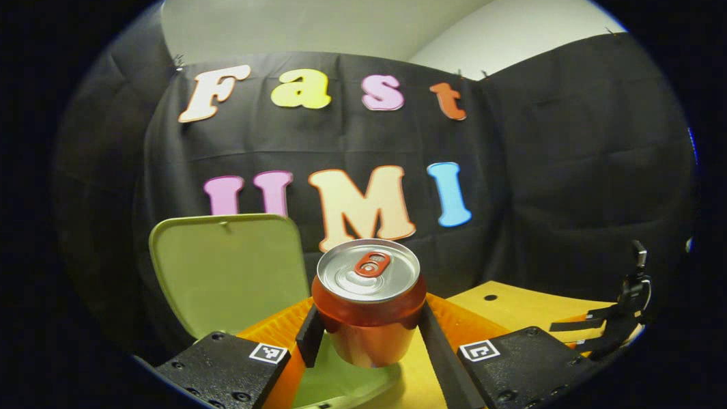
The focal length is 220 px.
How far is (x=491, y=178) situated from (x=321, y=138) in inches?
31.22

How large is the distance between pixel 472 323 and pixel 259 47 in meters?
2.727

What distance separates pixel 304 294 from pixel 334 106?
0.749 meters

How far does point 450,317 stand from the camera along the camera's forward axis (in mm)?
95

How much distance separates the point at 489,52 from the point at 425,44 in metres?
1.051

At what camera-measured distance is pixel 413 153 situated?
32.24 inches

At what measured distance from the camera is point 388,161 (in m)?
0.778

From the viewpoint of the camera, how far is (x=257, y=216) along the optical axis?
22.2cm

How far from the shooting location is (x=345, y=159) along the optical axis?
0.723m

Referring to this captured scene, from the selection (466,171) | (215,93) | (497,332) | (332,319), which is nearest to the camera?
(497,332)

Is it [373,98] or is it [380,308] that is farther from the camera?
[373,98]

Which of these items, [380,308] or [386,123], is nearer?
[380,308]

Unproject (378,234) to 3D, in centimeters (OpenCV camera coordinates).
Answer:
(5.0, 11.4, 72.0)

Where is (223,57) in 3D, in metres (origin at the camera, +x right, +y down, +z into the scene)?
(-0.670, -0.763, 0.633)

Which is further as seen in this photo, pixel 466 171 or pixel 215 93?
pixel 466 171

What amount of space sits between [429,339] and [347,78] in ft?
3.258

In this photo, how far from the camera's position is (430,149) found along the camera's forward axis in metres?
0.850

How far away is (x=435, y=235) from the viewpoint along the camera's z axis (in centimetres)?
79.7

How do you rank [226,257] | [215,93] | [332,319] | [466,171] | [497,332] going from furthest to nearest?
[466,171], [215,93], [226,257], [332,319], [497,332]

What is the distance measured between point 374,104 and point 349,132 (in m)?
0.202

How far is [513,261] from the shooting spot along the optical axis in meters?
0.851

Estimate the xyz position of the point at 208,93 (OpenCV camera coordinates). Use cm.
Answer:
(-62.4, -48.8, 59.5)

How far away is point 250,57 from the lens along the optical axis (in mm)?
676
